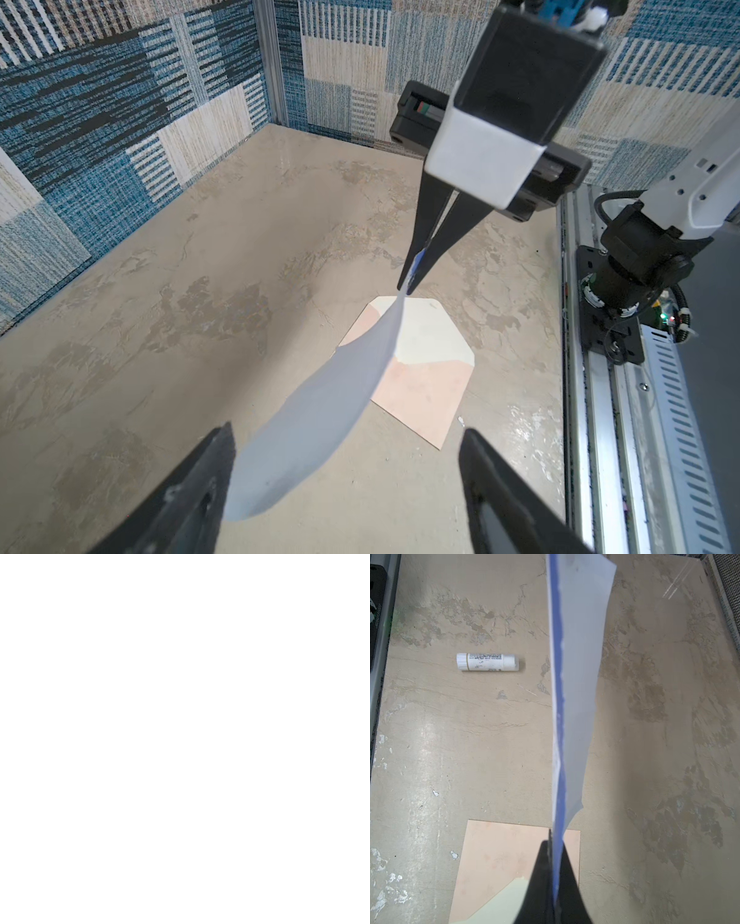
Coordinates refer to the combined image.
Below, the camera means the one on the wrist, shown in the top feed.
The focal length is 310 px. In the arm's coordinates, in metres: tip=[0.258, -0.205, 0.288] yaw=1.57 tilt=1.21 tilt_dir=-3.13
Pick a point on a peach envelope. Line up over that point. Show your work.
Peach envelope: at (423, 388)
Where the gripper would land: (352, 534)
Offset right in the image: about 0.091 m
Offset up in the image: about 0.131 m
Image right, in the arm's axes = (cos(yaw), sin(yaw)) = (cos(1.57), sin(1.57)) = (0.001, 1.000)
Image up, in the arm's axes = (-sin(yaw), cos(yaw)) = (-1.000, 0.001)
Move = offset right * image right + offset up * image up = 0.091 * (0.001, 1.000) + 0.131 * (-1.000, 0.001) = (-0.131, 0.091) m
New position = tip + move = (0.258, -0.205) + (-0.131, 0.091) = (0.127, -0.114) m
Length of the move = sqrt((-0.131)^2 + 0.091^2) = 0.160 m
Lined up already (within 0.02 m)? 0.160 >= 0.02, so no
